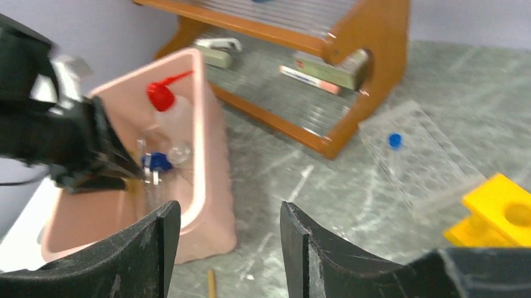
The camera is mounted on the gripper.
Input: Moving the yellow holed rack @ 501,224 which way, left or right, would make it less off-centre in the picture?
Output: left
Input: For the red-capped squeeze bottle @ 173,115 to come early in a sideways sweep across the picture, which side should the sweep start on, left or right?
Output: left
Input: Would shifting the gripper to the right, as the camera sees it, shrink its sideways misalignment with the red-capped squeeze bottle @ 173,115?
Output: no
